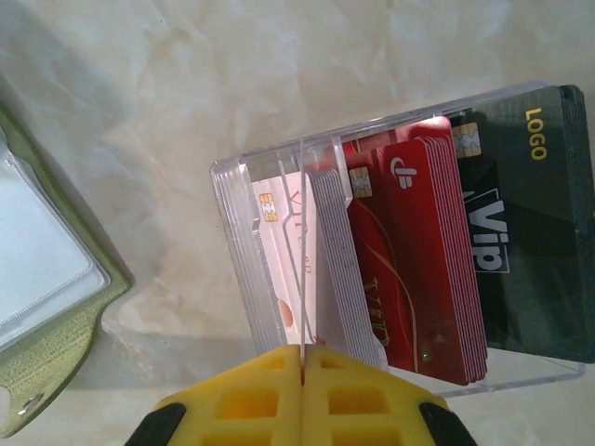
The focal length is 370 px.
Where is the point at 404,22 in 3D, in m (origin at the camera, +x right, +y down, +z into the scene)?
(0.049, -0.094, 0.167)

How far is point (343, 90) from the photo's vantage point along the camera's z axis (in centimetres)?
16.9

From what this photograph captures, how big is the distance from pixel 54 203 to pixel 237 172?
0.271 ft

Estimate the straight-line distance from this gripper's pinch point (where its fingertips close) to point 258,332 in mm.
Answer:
91

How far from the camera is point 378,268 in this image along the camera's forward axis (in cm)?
13.4

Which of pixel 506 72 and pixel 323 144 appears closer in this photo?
pixel 323 144

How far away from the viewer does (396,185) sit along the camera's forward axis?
12.2 centimetres

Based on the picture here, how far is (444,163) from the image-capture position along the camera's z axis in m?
0.113

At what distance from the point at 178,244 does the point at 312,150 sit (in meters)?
0.085

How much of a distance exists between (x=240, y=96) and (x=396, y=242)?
0.097m

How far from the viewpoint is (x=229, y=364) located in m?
0.182

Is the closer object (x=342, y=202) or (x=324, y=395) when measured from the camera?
(x=324, y=395)

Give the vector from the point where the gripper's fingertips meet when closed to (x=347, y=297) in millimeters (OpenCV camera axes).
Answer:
(16, -11, 33)

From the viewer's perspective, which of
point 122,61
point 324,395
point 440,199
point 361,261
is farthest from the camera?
point 122,61

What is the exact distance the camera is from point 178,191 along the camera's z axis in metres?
0.169

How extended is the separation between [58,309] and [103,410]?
5.7 cm

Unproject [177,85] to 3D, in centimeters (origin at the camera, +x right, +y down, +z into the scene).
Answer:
(-5.4, -6.3, 16.3)

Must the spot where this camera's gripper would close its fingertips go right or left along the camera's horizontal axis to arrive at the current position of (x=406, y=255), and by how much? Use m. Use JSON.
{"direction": "right", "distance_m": 0.037}

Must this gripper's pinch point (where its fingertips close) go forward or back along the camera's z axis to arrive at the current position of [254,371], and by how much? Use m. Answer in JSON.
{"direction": "back", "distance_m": 0.018}

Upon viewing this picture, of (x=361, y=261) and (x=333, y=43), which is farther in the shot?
(x=333, y=43)

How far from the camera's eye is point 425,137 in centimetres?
11.4

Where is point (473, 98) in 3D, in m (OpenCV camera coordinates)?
(0.084, -0.061, 0.174)

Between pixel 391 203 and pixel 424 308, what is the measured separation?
0.038 m

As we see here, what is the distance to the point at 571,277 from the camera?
0.113m

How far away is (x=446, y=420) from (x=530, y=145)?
3.59 inches

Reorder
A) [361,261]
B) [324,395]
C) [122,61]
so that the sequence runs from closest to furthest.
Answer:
[324,395]
[361,261]
[122,61]

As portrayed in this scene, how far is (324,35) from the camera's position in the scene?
0.541 ft
